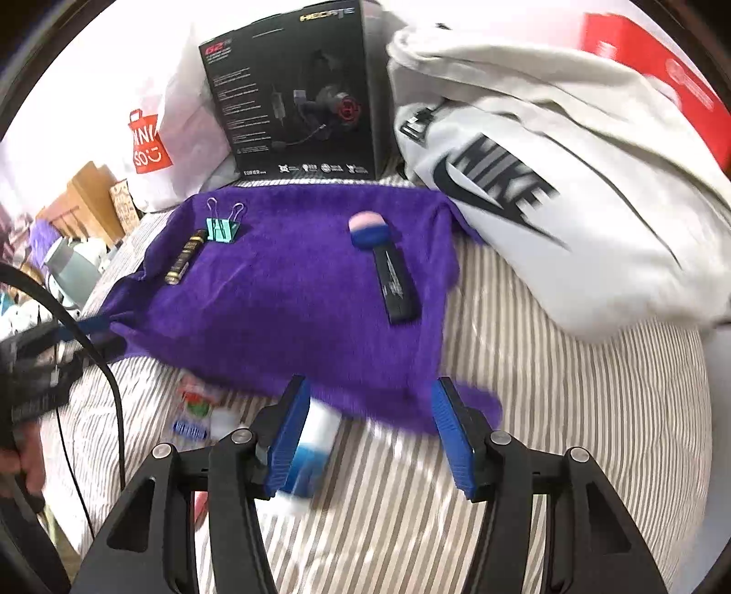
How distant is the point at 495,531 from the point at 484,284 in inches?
8.58

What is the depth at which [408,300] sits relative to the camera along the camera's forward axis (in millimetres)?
213

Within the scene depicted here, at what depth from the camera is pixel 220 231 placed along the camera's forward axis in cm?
28.3

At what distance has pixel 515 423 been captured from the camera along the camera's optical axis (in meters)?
0.169

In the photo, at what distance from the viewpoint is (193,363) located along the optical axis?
0.574 ft

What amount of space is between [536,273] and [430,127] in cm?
17.0

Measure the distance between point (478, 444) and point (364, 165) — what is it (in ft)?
1.074

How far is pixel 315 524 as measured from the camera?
14.3cm

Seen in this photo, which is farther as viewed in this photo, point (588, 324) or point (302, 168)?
point (302, 168)

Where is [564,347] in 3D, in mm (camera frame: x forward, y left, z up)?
(194, -162, -31)

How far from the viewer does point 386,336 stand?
21.0 cm

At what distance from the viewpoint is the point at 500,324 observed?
214mm

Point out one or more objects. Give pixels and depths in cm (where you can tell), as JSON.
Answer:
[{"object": "teal binder clip", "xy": [223, 228], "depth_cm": 27.9}, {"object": "purple towel", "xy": [297, 292], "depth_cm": 23.9}, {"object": "white Nike hoodie", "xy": [548, 182], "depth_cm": 15.0}, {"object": "black headset box", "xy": [297, 92], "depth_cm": 23.9}, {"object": "red box", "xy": [660, 74]}, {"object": "black cable", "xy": [92, 347]}]

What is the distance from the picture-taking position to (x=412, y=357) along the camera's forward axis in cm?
19.9

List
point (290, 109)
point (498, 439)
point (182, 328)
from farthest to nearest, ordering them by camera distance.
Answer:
point (290, 109)
point (182, 328)
point (498, 439)

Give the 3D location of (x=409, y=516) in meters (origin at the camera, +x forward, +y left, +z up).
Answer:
(0.143, -0.025, -0.132)

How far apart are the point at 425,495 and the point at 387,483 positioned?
0.087 feet

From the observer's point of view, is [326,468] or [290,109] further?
[290,109]
